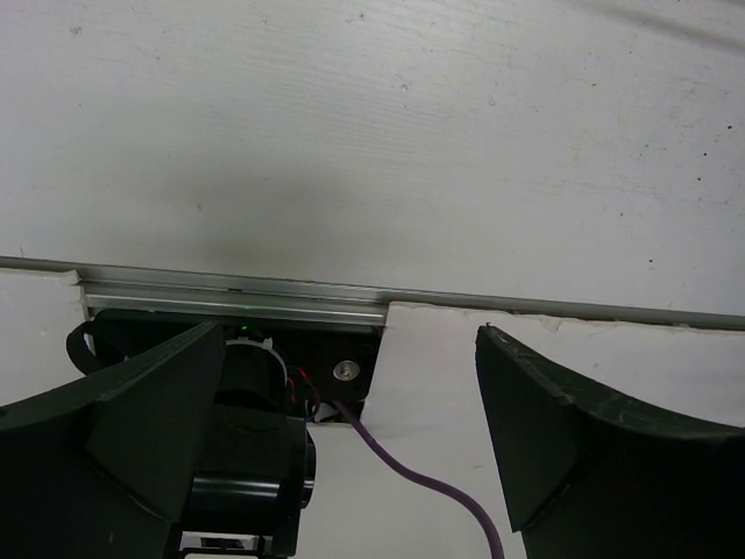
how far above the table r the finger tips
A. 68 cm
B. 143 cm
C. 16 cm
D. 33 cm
C.
